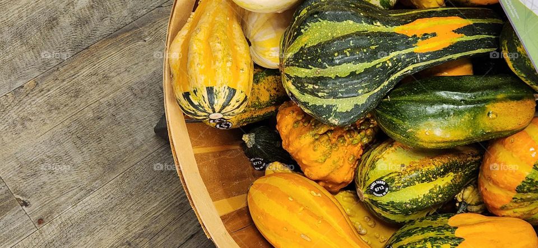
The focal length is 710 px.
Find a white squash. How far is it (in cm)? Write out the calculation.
Position in the image: (265, 36)
Edge pixels: (263, 66), (268, 13)
Size in the image = √((268 − 263)² + (66 − 13)²) = 53 px
Physical size ≈ 5.4 cm
Distance = focal length × physical size ÷ size in the image = 710 × 5.4 ÷ 53 = 72.3 cm
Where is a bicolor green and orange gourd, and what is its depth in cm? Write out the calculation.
Position in the image: (323, 145)
Edge pixels: (277, 124), (357, 160)
Size in the image = √((357 − 277)² + (160 − 124)²) = 88 px
Physical size ≈ 8.8 cm
Distance = focal length × physical size ÷ size in the image = 710 × 8.8 ÷ 88 = 71.0 cm
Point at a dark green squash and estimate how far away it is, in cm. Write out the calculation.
Position in the image: (455, 111)
Edge pixels: (376, 118), (535, 103)
Size in the image = √((535 − 376)² + (118 − 103)²) = 160 px
Physical size ≈ 14.4 cm
Distance = focal length × physical size ÷ size in the image = 710 × 14.4 ÷ 160 = 63.9 cm
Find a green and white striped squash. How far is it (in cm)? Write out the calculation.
Position in the image: (412, 178)
Edge pixels: (357, 190), (478, 166)
Size in the image = √((478 − 357)² + (190 − 166)²) = 123 px
Physical size ≈ 11.9 cm
Distance = focal length × physical size ÷ size in the image = 710 × 11.9 ÷ 123 = 68.7 cm
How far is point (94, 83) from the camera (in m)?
0.952
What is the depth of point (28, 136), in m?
0.924
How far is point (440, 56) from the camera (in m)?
0.636
